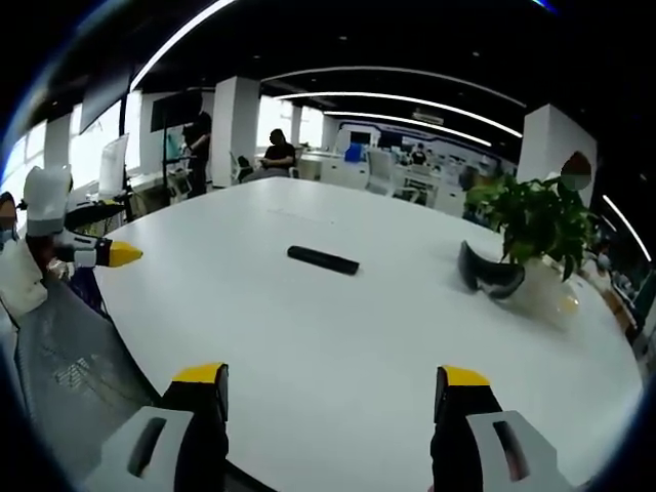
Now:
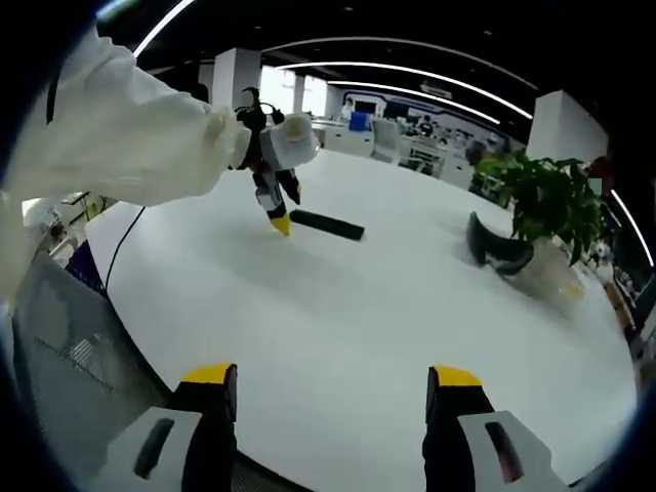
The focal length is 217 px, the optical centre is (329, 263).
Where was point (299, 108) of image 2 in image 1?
[297, 139]
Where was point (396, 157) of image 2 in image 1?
[390, 188]
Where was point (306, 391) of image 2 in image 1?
[305, 415]
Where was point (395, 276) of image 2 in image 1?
[388, 308]
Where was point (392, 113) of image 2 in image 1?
[386, 142]
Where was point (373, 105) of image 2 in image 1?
[368, 135]
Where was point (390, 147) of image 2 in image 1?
[384, 177]
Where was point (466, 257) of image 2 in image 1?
[459, 285]
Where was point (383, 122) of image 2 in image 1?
[378, 152]
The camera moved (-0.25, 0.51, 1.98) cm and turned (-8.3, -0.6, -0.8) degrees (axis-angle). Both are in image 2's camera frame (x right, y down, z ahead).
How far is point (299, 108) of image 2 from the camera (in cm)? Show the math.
Match in image 1: (297, 139)
Lens distortion: too large to triangulate
Depth by eye ~ 442.4 cm
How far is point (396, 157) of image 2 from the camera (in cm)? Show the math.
Match in image 1: (390, 188)
Lens distortion: too large to triangulate
Depth by eye ~ 183.2 cm
